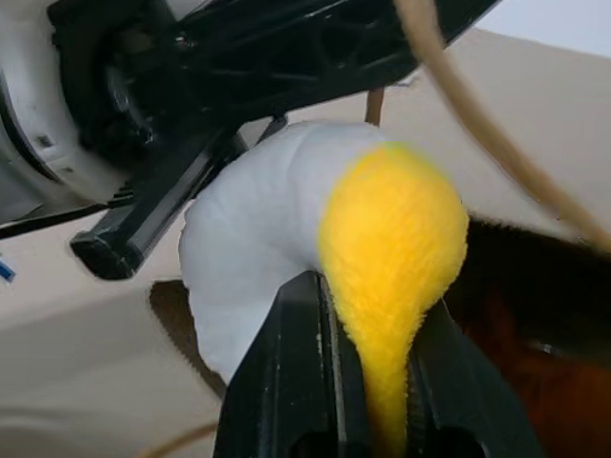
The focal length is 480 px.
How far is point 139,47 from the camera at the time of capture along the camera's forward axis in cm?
11.1

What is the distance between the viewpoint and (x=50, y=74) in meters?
0.111

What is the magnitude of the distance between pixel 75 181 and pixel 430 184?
9.7 centimetres

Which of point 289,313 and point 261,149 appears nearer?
point 289,313

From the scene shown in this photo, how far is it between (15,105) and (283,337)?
0.304 feet

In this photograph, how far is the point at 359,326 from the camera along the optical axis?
0.209 ft

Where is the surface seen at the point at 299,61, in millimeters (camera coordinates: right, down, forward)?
(-1, -35, 100)

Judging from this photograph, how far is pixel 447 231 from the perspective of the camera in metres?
0.066

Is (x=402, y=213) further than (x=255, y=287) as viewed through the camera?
No

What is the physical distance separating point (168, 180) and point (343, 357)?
6.4 cm

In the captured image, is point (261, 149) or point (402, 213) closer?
point (402, 213)

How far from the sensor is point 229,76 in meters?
0.108

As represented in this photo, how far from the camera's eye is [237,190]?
0.332 ft

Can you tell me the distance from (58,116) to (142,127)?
0.063ft

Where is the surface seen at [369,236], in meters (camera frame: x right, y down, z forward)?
(0.009, 0.001, 0.064)

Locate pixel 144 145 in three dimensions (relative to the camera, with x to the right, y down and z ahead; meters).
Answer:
(-0.042, -0.022, 0.124)

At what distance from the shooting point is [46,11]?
10.8 centimetres

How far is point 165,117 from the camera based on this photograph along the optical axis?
120 millimetres

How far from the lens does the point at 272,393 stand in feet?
0.191

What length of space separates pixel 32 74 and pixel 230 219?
0.190 ft
